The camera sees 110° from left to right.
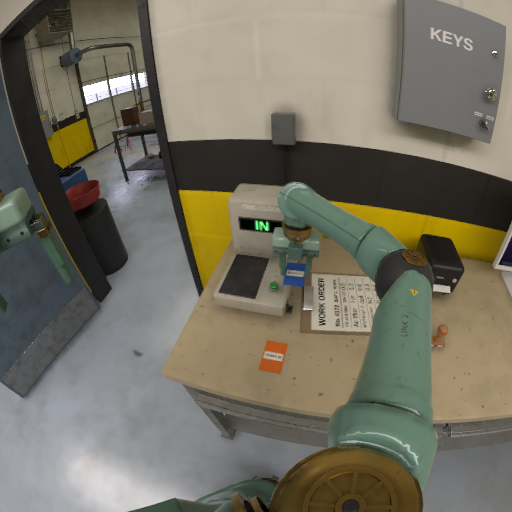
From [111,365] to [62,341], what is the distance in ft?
1.579

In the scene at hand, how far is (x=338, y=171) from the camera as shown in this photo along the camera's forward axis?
0.797 metres

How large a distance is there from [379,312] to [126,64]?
9.099 m

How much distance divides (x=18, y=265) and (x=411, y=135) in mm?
2012

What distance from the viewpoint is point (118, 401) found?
129.9 centimetres

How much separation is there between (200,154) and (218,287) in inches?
19.01

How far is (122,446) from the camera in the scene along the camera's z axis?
1.083 meters

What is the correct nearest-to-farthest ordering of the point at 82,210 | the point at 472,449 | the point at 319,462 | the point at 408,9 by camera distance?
the point at 319,462 < the point at 408,9 < the point at 472,449 < the point at 82,210

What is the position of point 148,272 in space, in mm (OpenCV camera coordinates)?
(-934, 143, 2178)

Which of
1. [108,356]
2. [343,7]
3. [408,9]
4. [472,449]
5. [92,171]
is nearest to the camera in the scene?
[408,9]

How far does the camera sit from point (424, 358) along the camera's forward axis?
8.03 inches

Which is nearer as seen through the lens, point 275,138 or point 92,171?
point 275,138

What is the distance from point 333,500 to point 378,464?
39 mm

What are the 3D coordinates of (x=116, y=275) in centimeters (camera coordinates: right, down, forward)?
(-125.8, 17.6, 216.7)

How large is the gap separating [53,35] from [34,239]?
224.80 inches

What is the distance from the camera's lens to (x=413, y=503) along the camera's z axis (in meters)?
0.092

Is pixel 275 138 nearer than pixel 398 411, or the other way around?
pixel 398 411

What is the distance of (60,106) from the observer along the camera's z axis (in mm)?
4346

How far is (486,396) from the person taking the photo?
1.416ft

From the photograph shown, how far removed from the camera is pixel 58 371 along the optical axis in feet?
4.638

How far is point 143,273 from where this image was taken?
2.171 metres

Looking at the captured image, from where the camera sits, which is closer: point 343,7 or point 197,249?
point 343,7

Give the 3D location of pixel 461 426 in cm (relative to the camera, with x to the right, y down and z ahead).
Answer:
(55.1, 45.7, 45.4)
